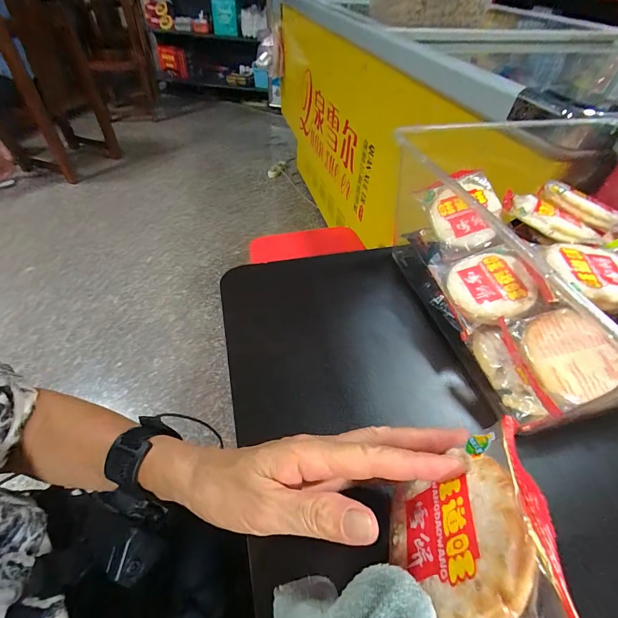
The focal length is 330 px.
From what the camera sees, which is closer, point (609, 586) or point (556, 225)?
point (609, 586)

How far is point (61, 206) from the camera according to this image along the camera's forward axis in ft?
5.508

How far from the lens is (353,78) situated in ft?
3.586

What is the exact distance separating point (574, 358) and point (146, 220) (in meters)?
1.886

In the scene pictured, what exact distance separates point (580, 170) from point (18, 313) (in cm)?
167.7

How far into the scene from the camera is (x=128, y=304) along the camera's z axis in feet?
4.297

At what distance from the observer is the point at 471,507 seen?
15.4cm

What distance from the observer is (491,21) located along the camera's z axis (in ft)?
3.382

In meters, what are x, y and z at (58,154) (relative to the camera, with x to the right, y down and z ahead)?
(-1.307, -0.806, 1.708)

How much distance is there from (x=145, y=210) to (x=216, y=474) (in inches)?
75.32

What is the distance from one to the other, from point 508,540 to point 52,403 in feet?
1.146

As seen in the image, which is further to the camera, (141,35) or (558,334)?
(141,35)

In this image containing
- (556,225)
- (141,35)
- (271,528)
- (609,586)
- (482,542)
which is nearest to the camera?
(482,542)

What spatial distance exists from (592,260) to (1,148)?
234.7 centimetres

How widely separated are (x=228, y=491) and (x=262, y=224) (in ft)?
5.697

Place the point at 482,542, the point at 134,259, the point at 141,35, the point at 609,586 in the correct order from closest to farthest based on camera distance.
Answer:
the point at 482,542 → the point at 609,586 → the point at 134,259 → the point at 141,35

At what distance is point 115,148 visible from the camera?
2.003 metres

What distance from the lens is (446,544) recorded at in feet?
0.512

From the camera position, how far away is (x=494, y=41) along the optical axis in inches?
36.70

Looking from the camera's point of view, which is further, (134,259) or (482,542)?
(134,259)

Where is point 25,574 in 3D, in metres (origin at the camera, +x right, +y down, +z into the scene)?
(-0.198, 0.185, 0.229)

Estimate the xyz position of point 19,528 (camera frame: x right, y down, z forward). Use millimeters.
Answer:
(-202, 153, 228)

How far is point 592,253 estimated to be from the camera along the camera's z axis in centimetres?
31.1
